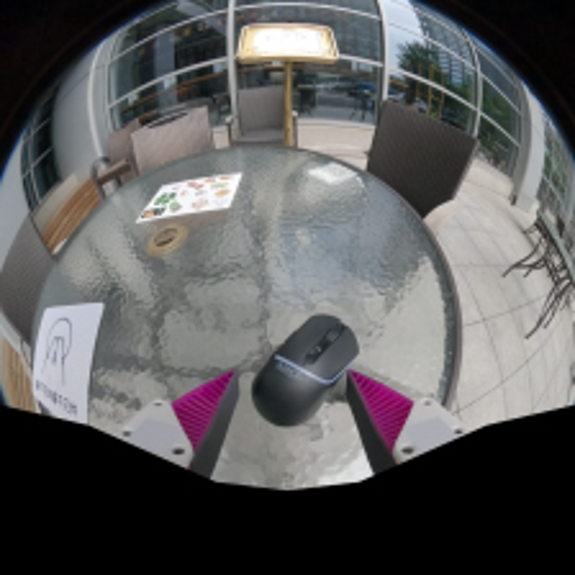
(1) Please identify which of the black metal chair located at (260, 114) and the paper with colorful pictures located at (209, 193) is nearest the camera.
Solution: the paper with colorful pictures
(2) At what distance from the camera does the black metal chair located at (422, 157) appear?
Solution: 73.8 cm
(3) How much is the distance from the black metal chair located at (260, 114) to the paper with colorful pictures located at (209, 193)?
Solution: 209.9 cm
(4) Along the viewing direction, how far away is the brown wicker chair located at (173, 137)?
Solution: 94.7 cm
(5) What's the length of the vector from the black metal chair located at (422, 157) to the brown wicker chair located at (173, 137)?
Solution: 131.2 cm
